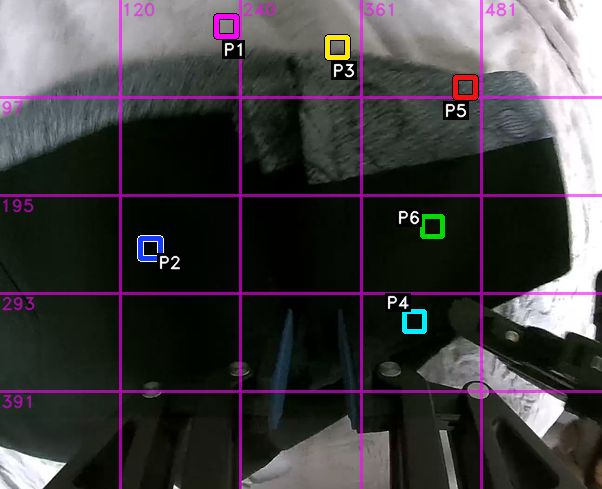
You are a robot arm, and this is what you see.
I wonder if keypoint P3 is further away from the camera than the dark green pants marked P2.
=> yes
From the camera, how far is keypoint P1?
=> Roughly 16.3 centimetres.
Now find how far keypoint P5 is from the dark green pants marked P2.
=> That's roughly 22.3 centimetres.
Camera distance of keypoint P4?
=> It's roughly 15.2 centimetres from the lens.
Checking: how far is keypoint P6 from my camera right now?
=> Estimated at 15.4 centimetres.
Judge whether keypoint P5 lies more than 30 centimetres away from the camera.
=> no
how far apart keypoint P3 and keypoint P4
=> My estimate is 20.4 centimetres.
